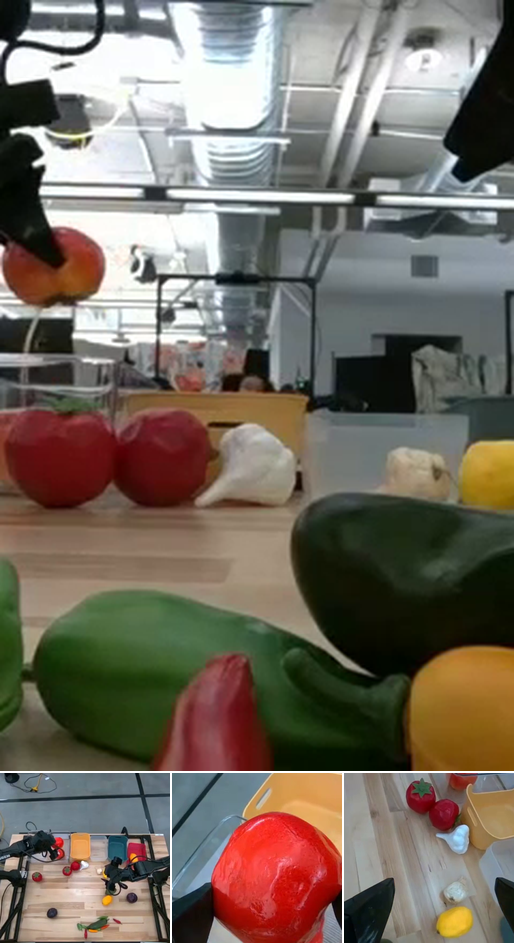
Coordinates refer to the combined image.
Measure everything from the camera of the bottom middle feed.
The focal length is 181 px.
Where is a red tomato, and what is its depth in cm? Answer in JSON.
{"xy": [278, 881], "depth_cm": 8.2}
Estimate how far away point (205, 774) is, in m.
1.922
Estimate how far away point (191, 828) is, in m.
1.640
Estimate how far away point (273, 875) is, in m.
0.083
